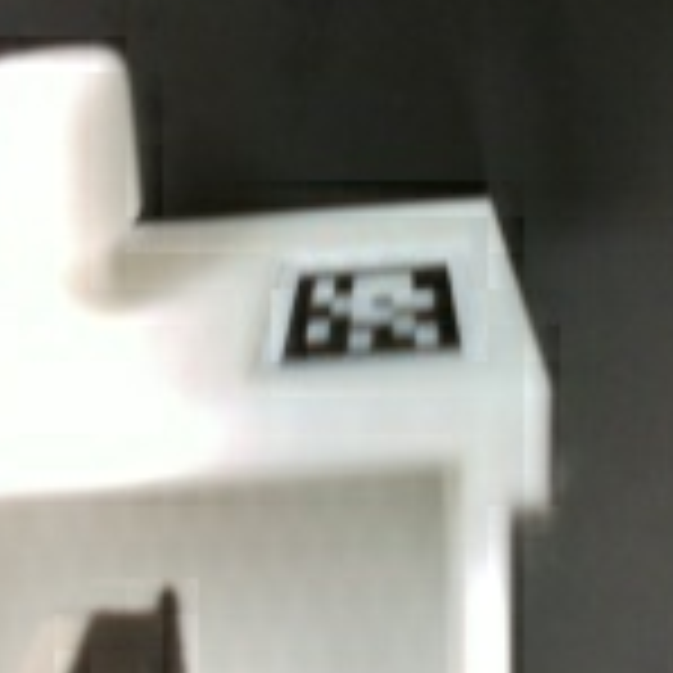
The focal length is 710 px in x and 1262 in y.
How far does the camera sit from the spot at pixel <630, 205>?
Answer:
10.7 centimeters.
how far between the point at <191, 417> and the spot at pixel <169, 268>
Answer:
2.9 centimeters.
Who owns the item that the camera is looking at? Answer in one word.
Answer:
Unknown
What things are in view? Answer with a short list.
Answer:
White object, black-and-white square marker, dark shape at the bottom
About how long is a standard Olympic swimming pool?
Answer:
An Olympic swimming pool is 50 metres long.
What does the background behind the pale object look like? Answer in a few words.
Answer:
Plain, dark grey or black
